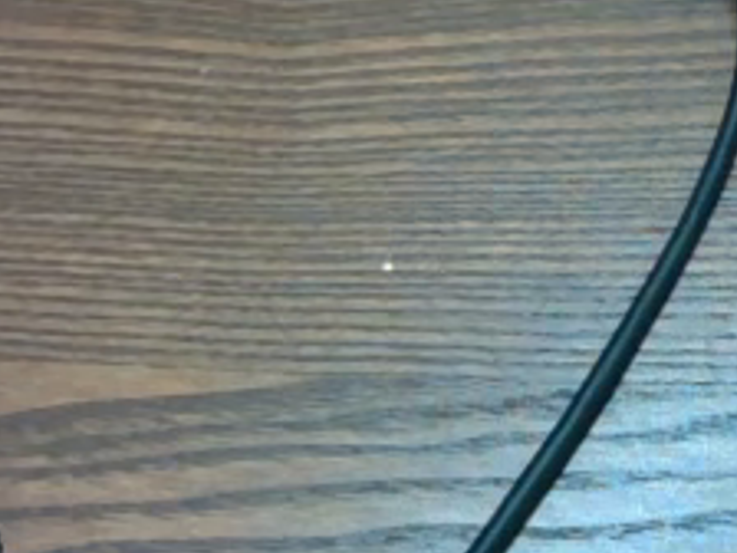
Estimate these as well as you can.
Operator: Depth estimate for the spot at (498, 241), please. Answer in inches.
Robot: 8 inches
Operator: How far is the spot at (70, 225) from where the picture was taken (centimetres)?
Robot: 23 centimetres
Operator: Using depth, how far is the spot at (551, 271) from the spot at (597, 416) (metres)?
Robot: 0.03 metres
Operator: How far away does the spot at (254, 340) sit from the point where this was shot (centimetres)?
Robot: 21 centimetres
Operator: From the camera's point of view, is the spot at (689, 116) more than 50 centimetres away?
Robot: nope
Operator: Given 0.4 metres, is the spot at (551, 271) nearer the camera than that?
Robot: yep
